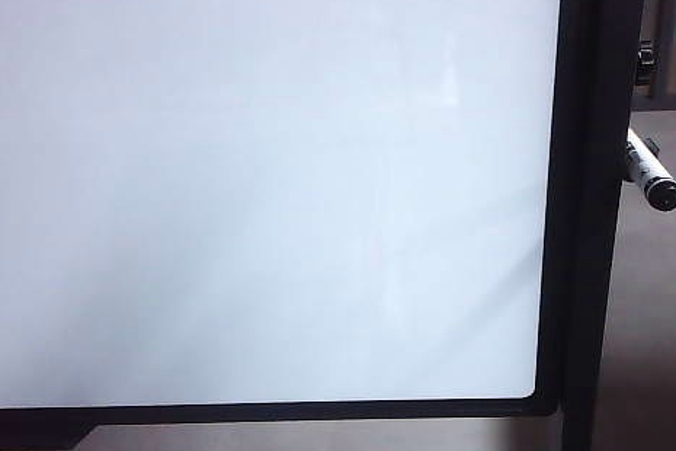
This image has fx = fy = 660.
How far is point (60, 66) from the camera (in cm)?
35.0
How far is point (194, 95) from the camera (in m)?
0.357
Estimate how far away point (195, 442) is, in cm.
142.5
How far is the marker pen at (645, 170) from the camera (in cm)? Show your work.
Real size ≈ 4.6 cm
Edges: (627, 139), (669, 211)
Apparent size = √((669 - 627)² + (211 - 139)²) = 83 px
Distance = focal length · real size / apparent size = 660 · 4.6 / 83 = 36.6 cm
